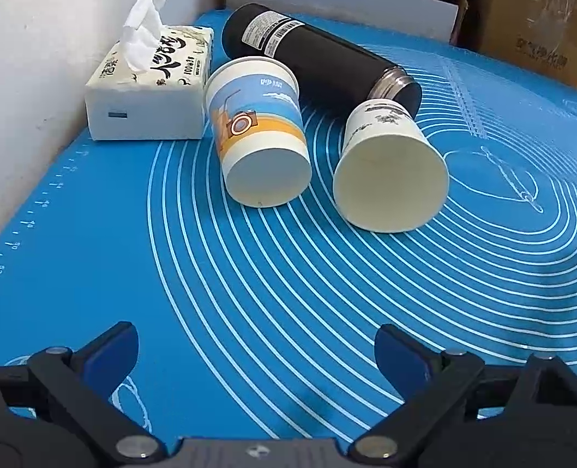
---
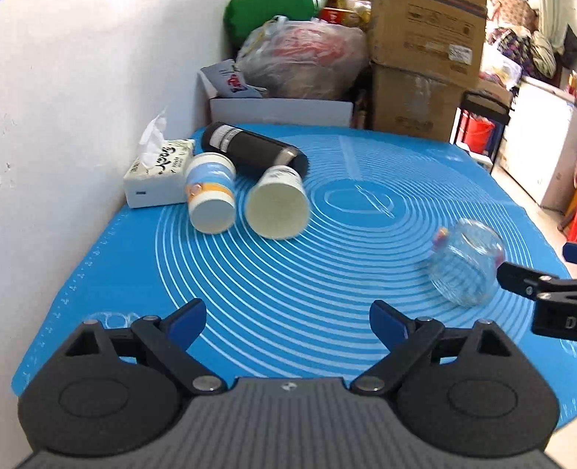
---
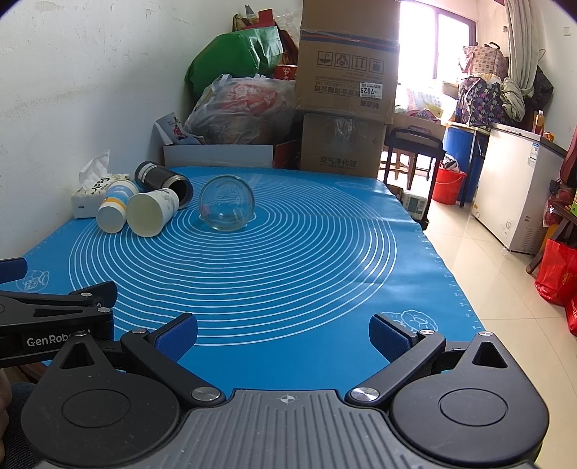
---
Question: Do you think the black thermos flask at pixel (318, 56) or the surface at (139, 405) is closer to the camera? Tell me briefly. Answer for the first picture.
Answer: The surface at (139, 405) is closer.

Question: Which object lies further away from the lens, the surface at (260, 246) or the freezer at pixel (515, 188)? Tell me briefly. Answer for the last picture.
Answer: The freezer at pixel (515, 188) lies farther out.

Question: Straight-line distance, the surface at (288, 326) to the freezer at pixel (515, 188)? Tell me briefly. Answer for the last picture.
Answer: About 196.1 centimetres apart.

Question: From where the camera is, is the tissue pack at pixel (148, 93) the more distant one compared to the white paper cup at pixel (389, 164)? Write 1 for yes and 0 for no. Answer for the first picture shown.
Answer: 1

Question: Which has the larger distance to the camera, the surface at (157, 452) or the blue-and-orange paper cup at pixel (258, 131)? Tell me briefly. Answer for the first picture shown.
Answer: The blue-and-orange paper cup at pixel (258, 131) is farther.

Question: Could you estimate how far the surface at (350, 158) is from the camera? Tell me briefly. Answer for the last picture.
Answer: That's 74.4 centimetres.

